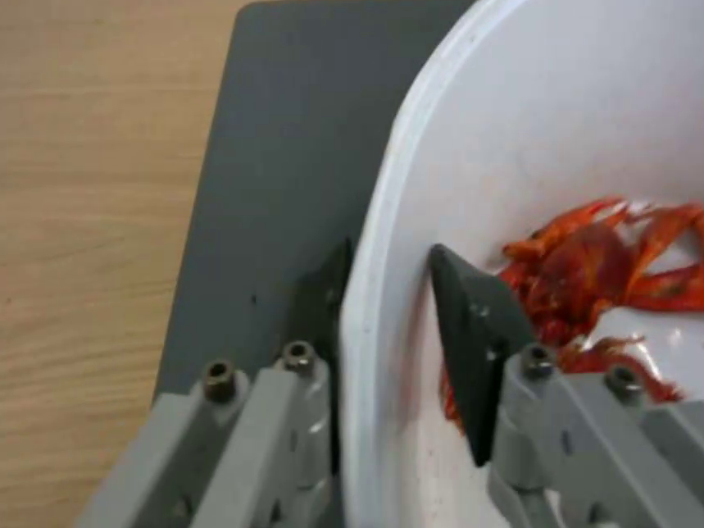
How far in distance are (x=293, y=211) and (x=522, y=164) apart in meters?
0.12

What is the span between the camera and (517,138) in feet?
0.55

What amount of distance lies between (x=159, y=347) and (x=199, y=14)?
0.784ft

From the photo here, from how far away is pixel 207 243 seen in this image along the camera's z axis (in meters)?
0.22

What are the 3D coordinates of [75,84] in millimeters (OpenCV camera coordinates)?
(-203, -99, 299)

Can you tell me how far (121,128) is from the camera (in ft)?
0.90

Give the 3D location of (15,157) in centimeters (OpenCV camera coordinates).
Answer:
(-21.9, -5.2, 26.3)

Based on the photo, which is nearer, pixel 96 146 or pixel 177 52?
pixel 96 146

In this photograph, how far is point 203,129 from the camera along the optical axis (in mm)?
270

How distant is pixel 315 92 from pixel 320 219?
0.292 ft

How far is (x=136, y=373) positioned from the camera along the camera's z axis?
189mm

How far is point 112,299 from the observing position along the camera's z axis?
0.21m

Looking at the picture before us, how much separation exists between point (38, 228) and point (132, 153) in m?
0.06

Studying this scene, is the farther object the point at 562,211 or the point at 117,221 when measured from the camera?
the point at 117,221

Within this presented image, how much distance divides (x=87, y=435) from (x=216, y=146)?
143mm

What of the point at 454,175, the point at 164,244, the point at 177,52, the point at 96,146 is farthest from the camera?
the point at 177,52

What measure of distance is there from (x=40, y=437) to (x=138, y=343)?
0.157 feet

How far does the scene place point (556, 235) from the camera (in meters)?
0.18

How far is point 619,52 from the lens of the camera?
0.17 m

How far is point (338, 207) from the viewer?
228 mm

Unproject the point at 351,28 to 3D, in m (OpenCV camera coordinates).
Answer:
(0.000, -0.138, 0.316)

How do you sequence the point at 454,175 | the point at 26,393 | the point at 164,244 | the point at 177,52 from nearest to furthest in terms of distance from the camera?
the point at 454,175 < the point at 26,393 < the point at 164,244 < the point at 177,52
